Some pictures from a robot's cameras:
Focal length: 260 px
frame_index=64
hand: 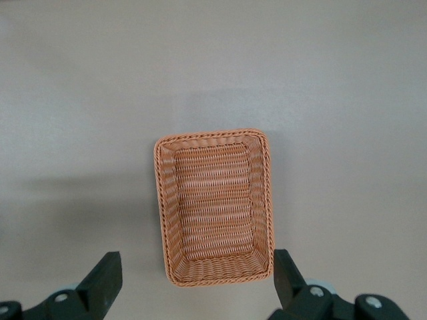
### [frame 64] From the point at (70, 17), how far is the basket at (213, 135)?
roughly 16.6 inches

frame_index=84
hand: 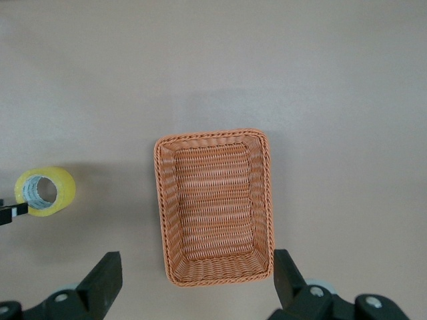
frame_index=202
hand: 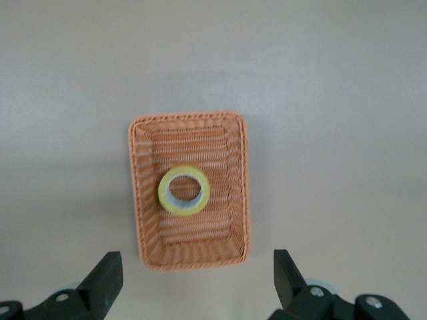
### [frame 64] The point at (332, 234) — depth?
roughly 24.7 inches

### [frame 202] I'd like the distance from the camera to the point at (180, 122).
roughly 21.9 inches

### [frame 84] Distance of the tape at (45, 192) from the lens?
roughly 24.2 inches

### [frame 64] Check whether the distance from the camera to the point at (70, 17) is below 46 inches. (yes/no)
yes

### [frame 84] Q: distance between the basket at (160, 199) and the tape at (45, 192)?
roughly 11.7 inches

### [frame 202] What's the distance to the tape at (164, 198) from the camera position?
roughly 22.6 inches

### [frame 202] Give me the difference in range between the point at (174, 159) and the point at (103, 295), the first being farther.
roughly 18.4 inches

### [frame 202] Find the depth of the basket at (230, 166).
roughly 23.2 inches

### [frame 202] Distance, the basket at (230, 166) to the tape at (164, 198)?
roughly 6.4 inches

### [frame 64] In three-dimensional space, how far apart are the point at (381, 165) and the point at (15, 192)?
roughly 34.6 inches

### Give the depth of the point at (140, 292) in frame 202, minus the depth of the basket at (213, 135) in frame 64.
3.5 inches

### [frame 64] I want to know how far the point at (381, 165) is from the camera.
roughly 24.1 inches

